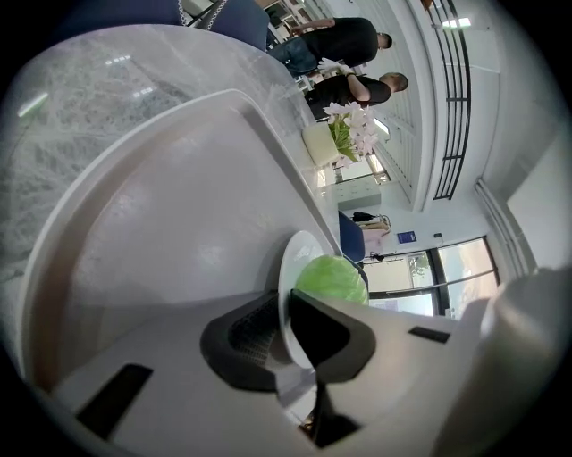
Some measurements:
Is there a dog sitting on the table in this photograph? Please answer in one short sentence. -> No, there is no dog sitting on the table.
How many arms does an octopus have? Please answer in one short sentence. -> An octopus has eight arms.
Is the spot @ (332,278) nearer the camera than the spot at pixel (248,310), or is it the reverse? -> the spot at pixel (248,310)
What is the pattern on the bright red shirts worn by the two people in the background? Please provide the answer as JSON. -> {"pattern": null, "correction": "The two people in the background are wearing black shirts, not bright red ones."}
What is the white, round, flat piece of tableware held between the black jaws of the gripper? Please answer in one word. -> Plate
